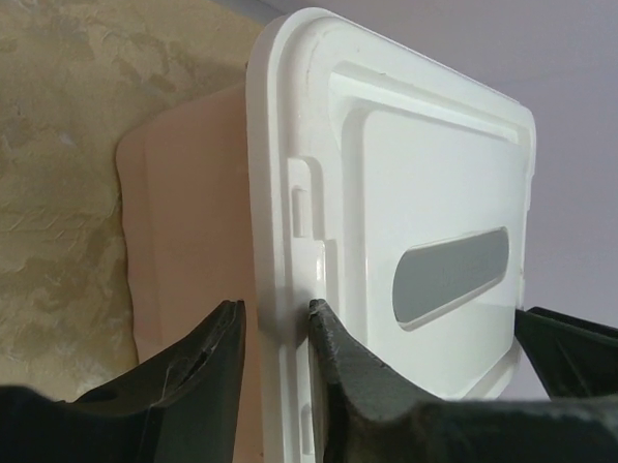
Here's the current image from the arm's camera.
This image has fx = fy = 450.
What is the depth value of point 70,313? 23.1 cm
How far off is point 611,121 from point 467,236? 47.6 cm
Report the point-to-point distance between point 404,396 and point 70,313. 21.4 cm
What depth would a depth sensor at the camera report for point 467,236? 26.2 cm
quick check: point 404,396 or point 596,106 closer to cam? Point 404,396
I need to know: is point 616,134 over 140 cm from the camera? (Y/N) N
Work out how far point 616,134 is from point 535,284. 22.7 cm
